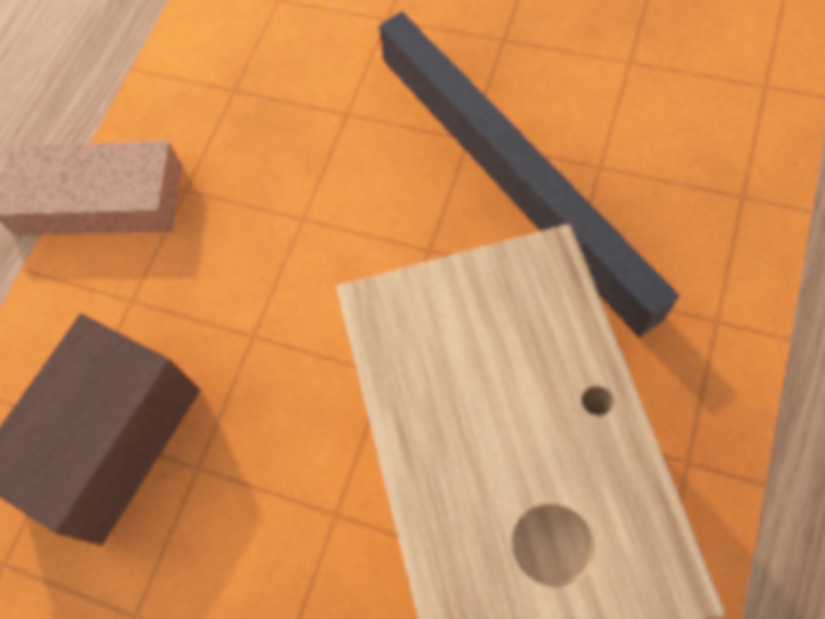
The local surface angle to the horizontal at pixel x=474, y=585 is 0 deg.
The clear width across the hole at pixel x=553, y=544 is 20 mm.
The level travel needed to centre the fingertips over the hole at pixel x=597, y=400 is 78 mm.
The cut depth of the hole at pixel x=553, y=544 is 10 mm.
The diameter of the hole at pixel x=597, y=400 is 8 mm.
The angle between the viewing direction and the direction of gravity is 25 deg.
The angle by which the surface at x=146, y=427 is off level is 90 deg.
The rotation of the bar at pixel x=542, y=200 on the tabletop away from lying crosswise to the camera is 55 deg.
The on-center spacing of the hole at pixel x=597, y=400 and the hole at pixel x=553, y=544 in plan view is 39 mm.
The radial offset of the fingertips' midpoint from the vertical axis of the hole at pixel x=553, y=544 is 40 mm.
